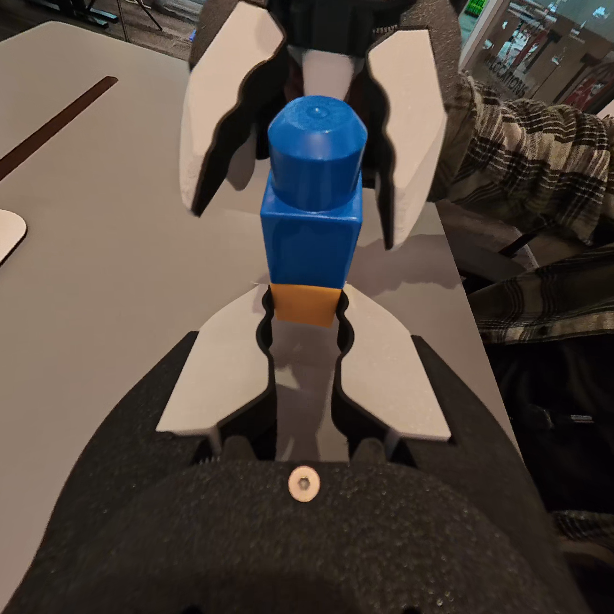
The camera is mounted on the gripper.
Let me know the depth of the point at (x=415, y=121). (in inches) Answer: I'd estimate 4 in.
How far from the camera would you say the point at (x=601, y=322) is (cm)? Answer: The depth is 28 cm.
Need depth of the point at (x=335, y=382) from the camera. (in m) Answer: It's 0.08 m away.
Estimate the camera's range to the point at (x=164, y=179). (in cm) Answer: I'd say 34 cm.
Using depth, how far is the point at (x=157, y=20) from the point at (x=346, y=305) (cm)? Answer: Roughly 387 cm.
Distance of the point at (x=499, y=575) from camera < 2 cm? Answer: No
